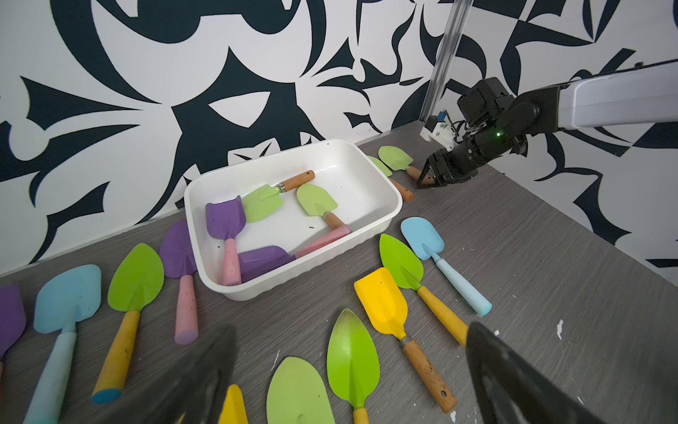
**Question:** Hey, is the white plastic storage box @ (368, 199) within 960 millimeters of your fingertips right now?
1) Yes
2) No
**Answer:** 1

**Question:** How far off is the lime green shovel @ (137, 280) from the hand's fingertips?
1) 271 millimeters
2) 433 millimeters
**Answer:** 2

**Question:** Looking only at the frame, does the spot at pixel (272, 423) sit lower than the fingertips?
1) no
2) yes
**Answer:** 2

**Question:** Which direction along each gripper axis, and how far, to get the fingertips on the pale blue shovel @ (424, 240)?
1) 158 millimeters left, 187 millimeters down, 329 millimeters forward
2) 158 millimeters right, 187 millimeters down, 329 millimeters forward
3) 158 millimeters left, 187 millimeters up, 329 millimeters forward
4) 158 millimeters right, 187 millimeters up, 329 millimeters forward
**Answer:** 2

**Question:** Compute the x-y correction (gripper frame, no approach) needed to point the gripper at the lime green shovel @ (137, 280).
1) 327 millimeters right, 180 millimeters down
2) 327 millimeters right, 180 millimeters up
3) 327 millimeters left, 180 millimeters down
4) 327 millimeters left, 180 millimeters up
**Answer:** 3

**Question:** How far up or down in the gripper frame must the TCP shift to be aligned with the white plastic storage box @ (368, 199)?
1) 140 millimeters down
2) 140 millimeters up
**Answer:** 1

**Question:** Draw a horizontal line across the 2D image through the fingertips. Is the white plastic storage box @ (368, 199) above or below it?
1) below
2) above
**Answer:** 2

